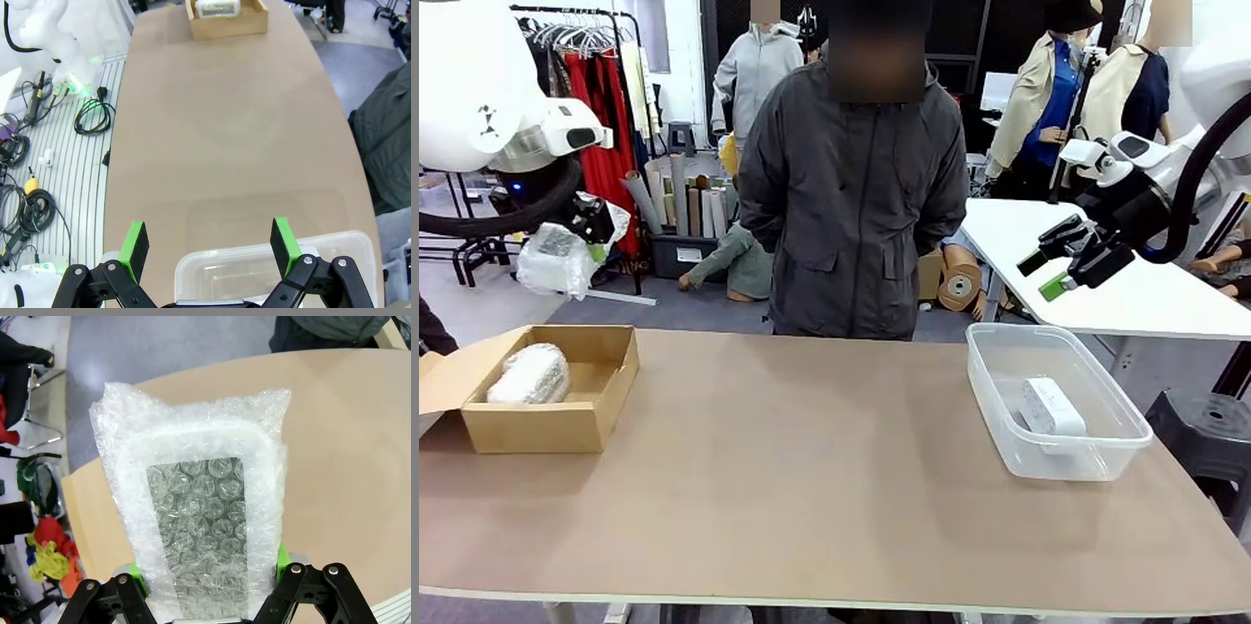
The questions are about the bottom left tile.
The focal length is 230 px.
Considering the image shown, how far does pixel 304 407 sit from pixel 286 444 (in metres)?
0.084

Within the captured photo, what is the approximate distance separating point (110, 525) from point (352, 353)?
615 millimetres

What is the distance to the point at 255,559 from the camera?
0.104 metres

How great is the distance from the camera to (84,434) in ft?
4.783

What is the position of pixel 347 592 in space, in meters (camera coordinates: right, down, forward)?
(0.058, 0.050, 0.076)

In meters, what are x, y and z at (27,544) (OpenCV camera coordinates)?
(-1.283, 0.502, 1.259)

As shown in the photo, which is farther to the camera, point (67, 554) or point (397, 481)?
point (67, 554)

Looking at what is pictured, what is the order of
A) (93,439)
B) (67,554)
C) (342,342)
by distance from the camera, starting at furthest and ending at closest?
(93,439) > (67,554) > (342,342)

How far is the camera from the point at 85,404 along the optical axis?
4.804 ft

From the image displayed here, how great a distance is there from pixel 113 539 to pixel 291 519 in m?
0.328

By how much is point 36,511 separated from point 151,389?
1459 mm

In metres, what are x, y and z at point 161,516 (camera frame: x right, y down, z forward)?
(-0.020, 0.018, 0.098)

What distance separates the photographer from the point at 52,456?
1.419 m

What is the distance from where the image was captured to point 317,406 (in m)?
0.413

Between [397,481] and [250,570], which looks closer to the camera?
[250,570]

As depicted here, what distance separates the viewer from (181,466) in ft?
0.303

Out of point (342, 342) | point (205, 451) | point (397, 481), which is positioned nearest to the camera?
point (205, 451)

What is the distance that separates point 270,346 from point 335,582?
2.763 feet

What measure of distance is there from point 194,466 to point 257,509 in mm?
33

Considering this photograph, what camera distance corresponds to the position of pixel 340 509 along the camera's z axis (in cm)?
40.5

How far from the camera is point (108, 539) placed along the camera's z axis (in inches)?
15.37

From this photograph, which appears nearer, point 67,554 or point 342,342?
point 342,342

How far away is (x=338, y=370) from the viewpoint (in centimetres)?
40.8
